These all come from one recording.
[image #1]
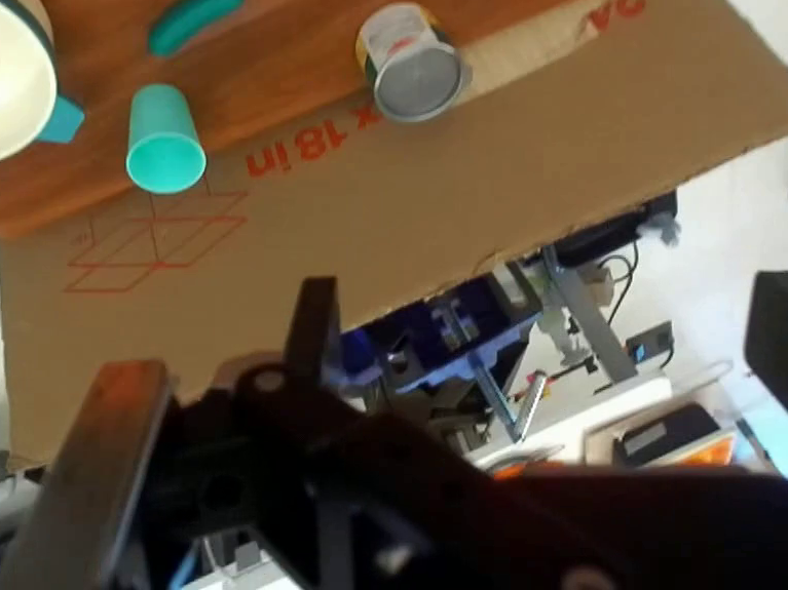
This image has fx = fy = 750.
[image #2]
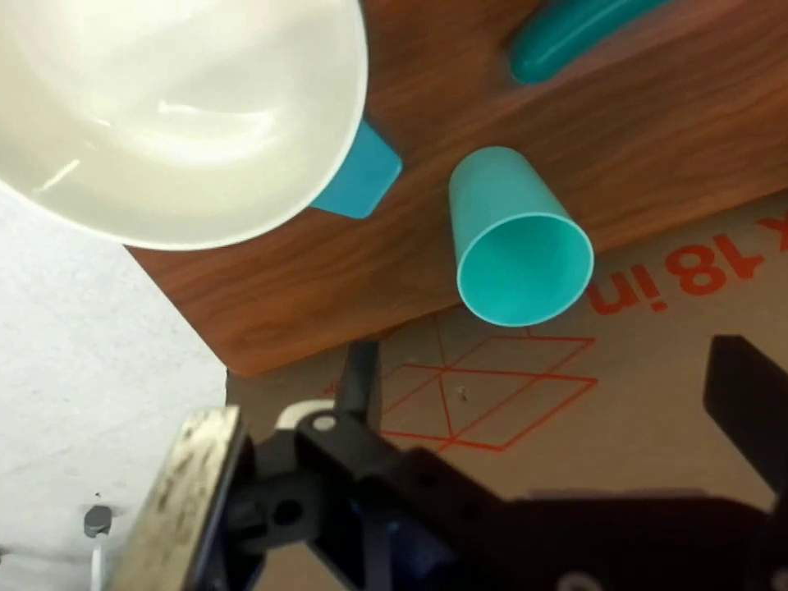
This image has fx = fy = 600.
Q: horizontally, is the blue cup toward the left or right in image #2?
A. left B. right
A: B.
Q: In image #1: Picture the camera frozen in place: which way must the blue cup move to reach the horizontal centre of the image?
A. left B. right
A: B.
